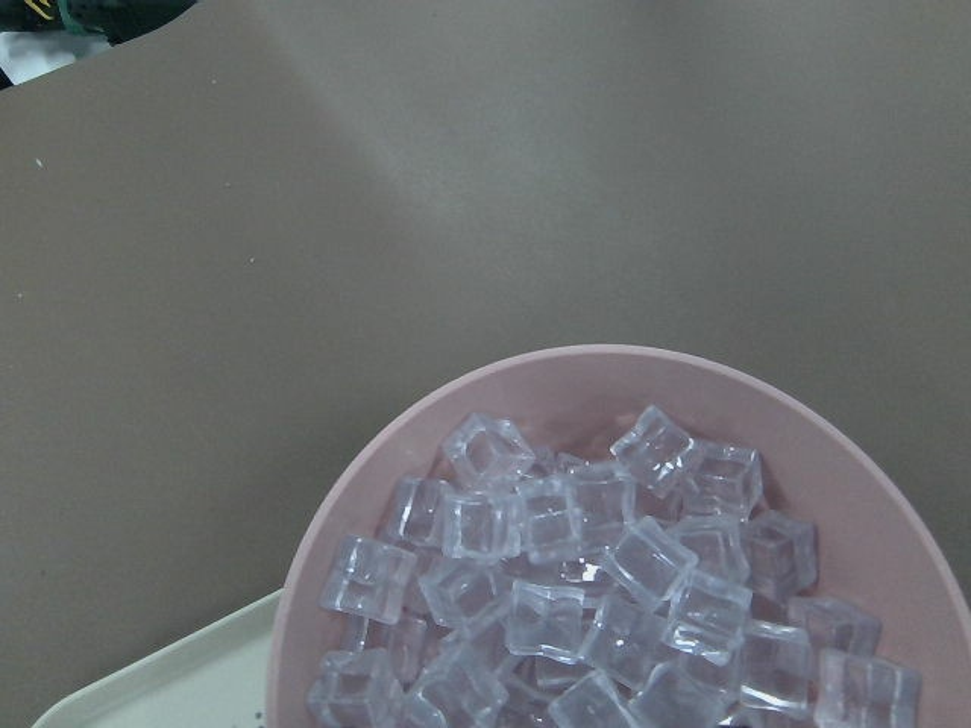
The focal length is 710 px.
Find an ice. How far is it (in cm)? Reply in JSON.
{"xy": [369, 577], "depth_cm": 23.2}
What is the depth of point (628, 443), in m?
0.258
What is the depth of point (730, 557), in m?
0.244
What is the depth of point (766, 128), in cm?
41.3
